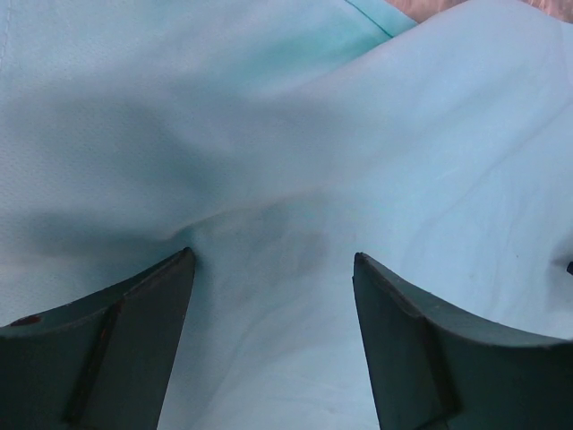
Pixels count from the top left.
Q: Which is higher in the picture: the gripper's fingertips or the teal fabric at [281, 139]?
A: the teal fabric at [281, 139]
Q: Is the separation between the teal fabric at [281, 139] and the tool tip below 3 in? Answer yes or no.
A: yes
